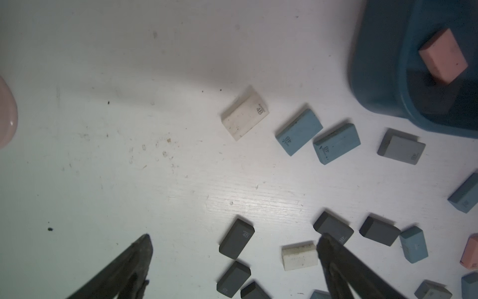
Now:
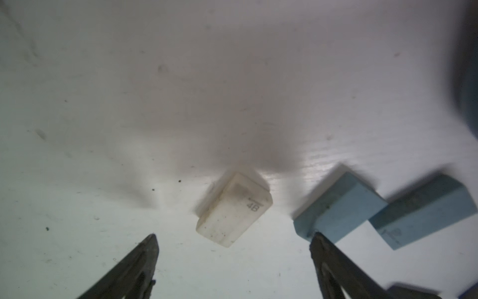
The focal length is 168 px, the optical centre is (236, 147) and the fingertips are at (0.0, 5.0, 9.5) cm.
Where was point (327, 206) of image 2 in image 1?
[295, 122]
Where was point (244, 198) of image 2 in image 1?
[256, 103]
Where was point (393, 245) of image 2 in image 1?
[324, 160]
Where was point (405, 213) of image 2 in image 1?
[330, 137]
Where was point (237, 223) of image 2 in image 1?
[248, 121]
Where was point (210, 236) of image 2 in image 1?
[229, 128]
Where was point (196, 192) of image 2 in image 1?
[226, 102]
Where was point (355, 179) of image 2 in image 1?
[311, 111]
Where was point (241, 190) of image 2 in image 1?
[256, 99]
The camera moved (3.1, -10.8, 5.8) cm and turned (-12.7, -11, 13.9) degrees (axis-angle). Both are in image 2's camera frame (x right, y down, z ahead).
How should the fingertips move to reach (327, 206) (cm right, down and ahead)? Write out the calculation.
In image 1: (295, 122)
Lens distortion: small
With the camera's turn undone = (295, 122) rotated by (12.7, 11, -13.9) degrees = (326, 57)
Parallax in y = 57 - 206 = -149 px
Pixels from centre = 57 - 147 = -90 px
Depth = (focal length × move down - pixels from centre × move ahead) / parallax = (168 × (-10.8) - (-90) × 5.8) / (-149) = (-1814.4 - (-522)) / (-149) = -1292.4 / (-149) = 8.7 cm
Right of the camera ≈ 4.7 cm
Down from the camera ≈ 2.8 cm
From the fingertips = (right, down, depth) - fingertips = (4.7, 2.8, 8.7) - (0.0, 5.0, 9.5) = (4.7, -2.2, -0.8) cm
Would closing now pinch that exact spot? no
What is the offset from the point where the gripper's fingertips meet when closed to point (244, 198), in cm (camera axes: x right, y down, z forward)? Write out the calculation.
In image 1: (256, 103)
Lens distortion: small
With the camera's turn undone = (256, 103) rotated by (12.7, 11, -13.9) degrees = (275, 49)
Parallax in y = 49 - 198 = -149 px
Pixels from centre = 49 - 147 = -98 px
Depth = (focal length × move down - pixels from centre × move ahead) / parallax = (168 × (-10.8) - (-98) × 5.8) / (-149) = (-1814.4 - (-568.4)) / (-149) = -1246 / (-149) = 8.4 cm
Right of the camera = (x - centre x) × depth / focal length = (244 - 236) × 8.4 / 168 = 0.4 cm
Down from the camera = (y - centre y) × depth / focal length = (198 - 147) × 8.4 / 168 = 2.6 cm
From the fingertips = (right, down, depth) - fingertips = (0.4, 2.6, 8.4) - (0.0, 5.0, 9.5) = (0.4, -2.4, -1.1) cm
Would closing now pinch that exact spot? no
